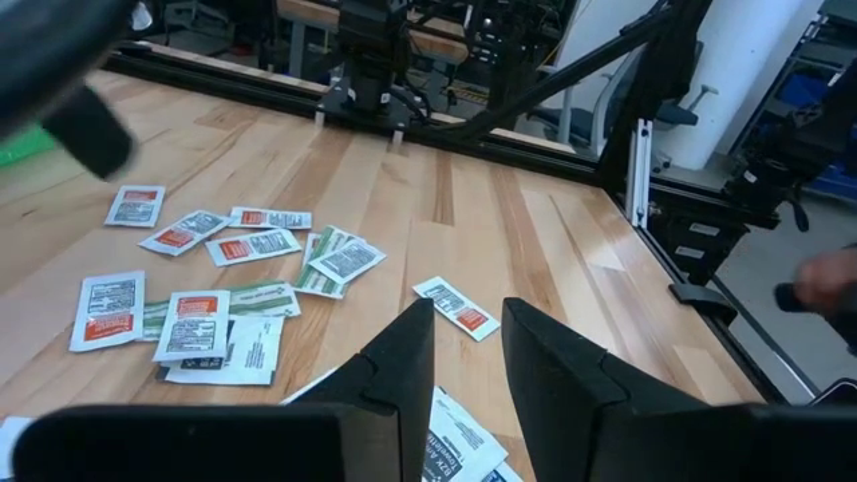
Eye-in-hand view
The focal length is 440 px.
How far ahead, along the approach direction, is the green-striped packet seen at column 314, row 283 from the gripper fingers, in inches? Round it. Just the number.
7
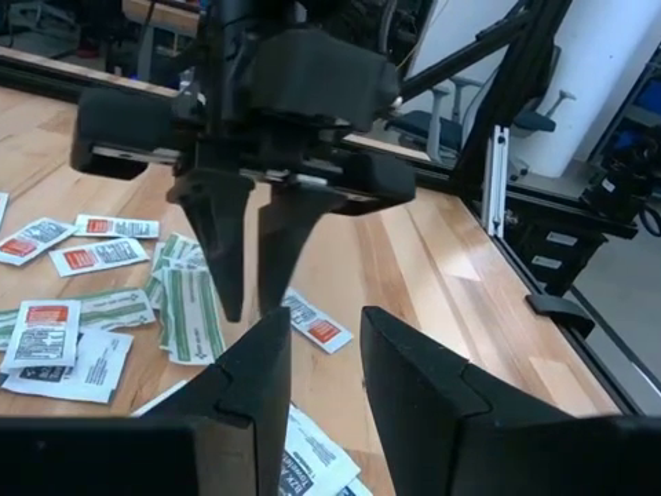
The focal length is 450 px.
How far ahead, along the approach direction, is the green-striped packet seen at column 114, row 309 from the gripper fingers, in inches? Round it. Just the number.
6
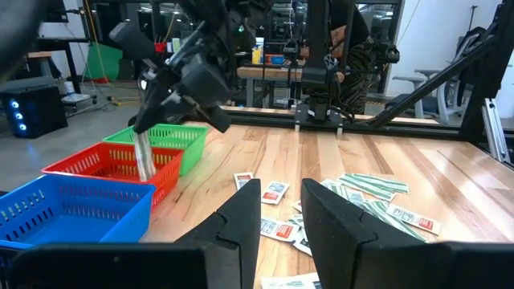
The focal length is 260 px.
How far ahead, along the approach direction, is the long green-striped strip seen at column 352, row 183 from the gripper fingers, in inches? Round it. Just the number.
11
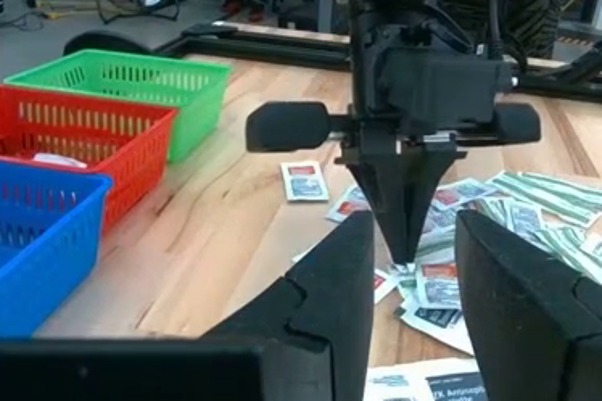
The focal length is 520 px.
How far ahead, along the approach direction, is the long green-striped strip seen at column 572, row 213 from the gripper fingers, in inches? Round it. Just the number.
11
